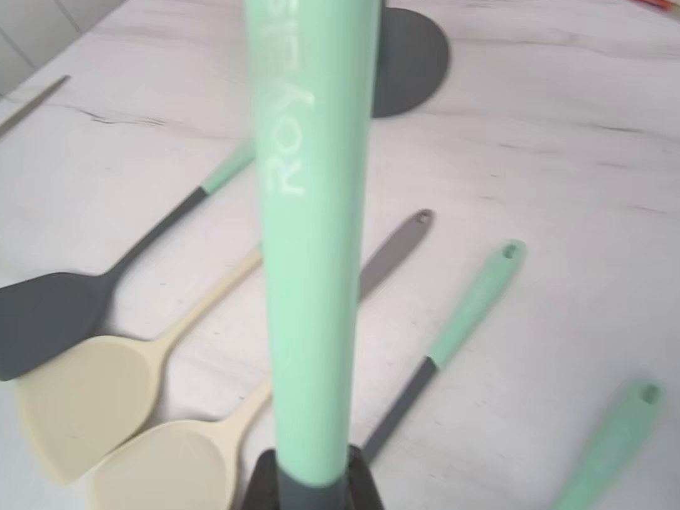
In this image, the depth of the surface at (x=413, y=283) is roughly 0.342 meters.
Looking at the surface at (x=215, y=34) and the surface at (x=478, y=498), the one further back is the surface at (x=215, y=34).
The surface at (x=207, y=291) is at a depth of 0.361 meters.
